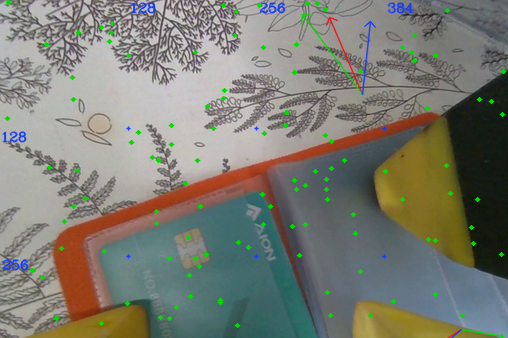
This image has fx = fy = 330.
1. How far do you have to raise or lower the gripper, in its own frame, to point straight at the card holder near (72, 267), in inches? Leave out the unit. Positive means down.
-0.4
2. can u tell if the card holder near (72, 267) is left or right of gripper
left
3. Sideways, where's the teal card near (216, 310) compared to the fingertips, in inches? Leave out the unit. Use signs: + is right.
-0.4
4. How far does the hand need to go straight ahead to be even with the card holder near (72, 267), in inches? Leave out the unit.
0.4
